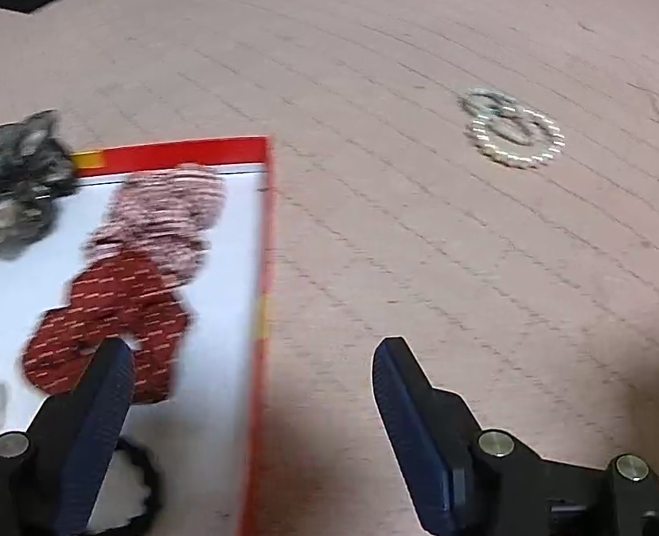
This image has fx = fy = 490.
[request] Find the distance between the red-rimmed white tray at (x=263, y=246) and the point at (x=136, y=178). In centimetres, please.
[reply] Roughly 9.1 cm.
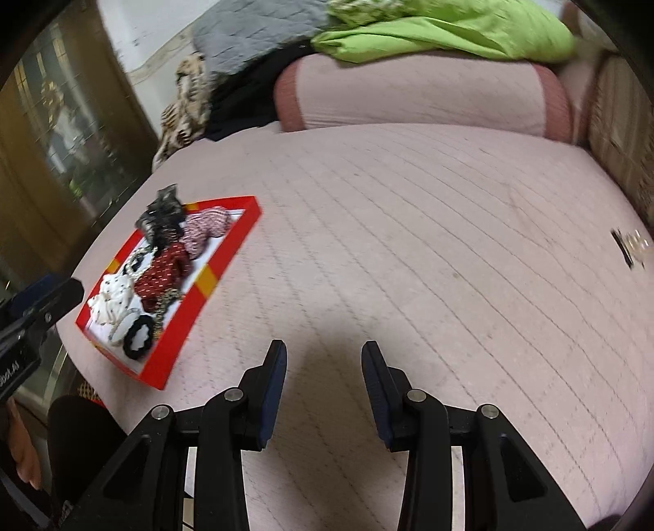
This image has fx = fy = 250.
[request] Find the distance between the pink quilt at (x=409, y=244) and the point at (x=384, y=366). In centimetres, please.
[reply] Roughly 17.1 cm.
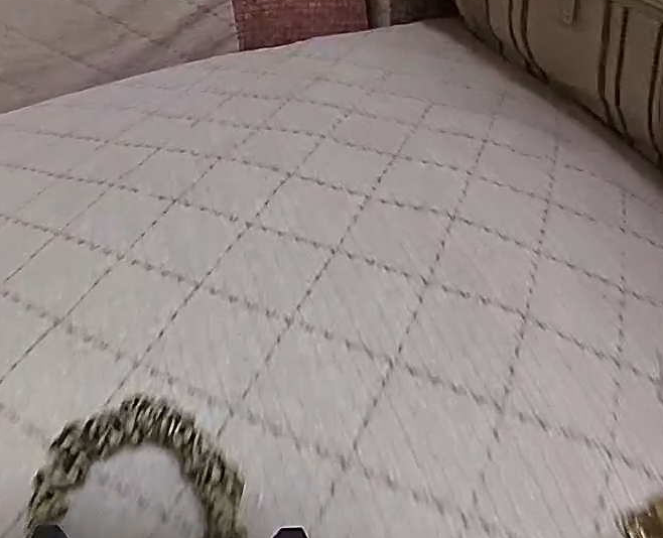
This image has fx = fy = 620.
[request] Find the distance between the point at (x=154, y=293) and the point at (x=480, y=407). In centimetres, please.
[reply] Roughly 10.7 cm.
